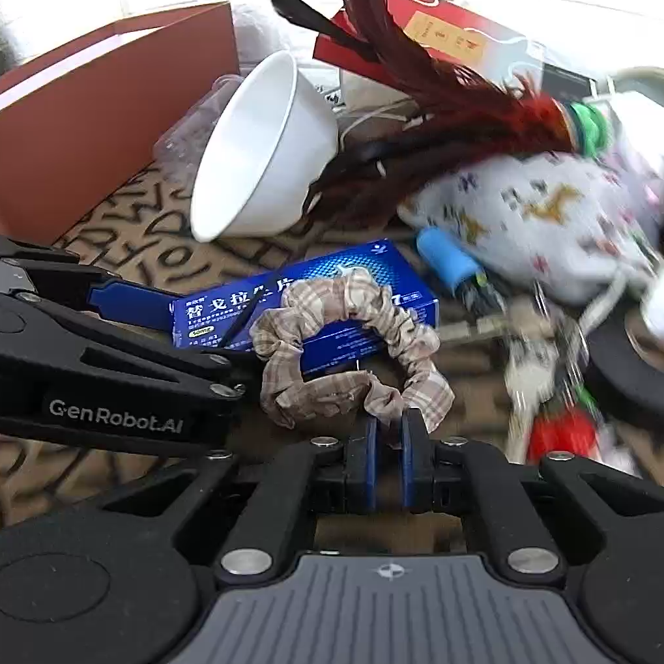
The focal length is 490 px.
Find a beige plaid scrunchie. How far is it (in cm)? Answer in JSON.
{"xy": [332, 391], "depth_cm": 15.6}
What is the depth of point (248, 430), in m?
0.182
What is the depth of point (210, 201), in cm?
28.3
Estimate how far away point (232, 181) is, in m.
0.291
